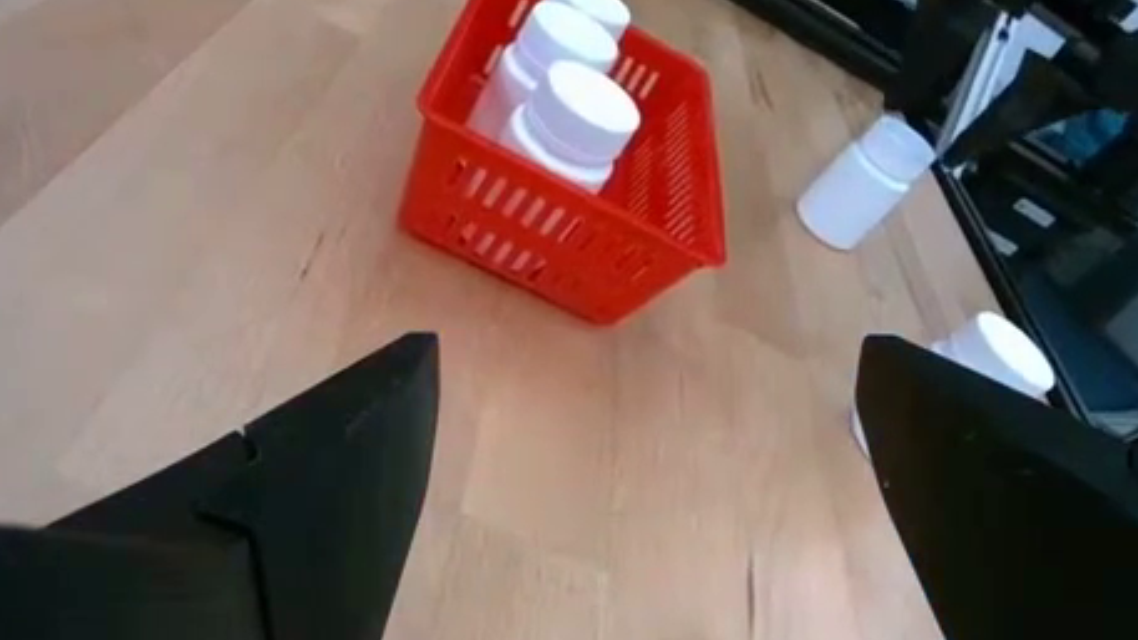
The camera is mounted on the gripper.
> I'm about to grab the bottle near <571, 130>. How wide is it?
3.6 centimetres
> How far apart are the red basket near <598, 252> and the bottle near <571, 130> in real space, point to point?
4.4 centimetres
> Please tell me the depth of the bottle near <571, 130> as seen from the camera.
27.4 centimetres
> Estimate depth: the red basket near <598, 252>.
28.5 centimetres
